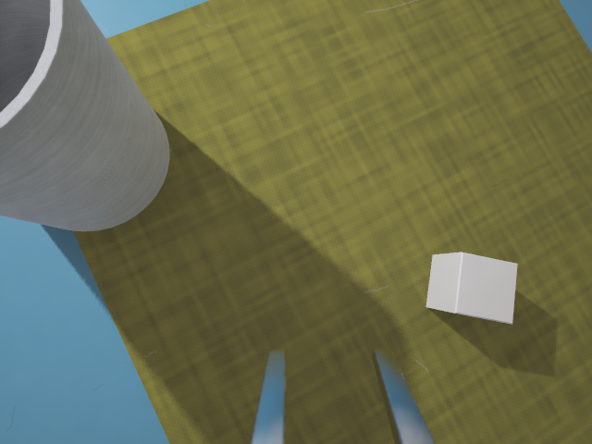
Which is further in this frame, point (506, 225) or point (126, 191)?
point (506, 225)

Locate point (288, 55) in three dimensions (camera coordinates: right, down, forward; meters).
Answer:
(-0.005, -0.104, 0.213)

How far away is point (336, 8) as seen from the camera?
8.72 inches

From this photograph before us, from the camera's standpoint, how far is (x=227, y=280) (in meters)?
0.190

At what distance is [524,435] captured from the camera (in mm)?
194

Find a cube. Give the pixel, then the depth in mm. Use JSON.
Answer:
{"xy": [473, 286], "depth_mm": 172}

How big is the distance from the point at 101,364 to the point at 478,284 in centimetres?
20.0

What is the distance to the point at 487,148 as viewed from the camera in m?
0.218

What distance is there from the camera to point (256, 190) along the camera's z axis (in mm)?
199

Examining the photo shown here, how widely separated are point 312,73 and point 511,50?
138 mm

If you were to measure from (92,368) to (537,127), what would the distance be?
0.303 m

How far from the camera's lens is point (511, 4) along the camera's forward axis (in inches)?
9.29

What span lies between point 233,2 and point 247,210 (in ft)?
0.438

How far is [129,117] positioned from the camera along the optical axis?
0.448 ft

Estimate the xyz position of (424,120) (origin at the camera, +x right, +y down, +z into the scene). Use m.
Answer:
(0.081, -0.064, 0.216)

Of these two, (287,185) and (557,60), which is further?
(557,60)

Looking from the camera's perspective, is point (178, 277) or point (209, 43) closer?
point (178, 277)

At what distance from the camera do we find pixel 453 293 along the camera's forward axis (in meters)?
0.174
